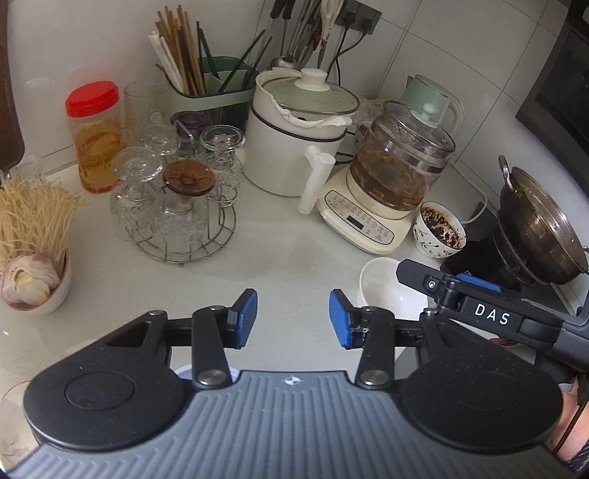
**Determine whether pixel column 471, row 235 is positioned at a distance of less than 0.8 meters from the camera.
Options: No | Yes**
Yes

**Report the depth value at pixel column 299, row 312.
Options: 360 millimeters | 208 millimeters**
360 millimeters

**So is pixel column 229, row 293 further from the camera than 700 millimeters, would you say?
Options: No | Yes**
No

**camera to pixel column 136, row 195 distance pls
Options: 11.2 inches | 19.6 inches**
11.2 inches

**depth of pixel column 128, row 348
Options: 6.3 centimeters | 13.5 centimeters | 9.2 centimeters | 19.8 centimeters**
6.3 centimeters

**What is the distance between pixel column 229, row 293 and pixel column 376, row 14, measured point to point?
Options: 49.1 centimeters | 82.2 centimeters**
82.2 centimeters

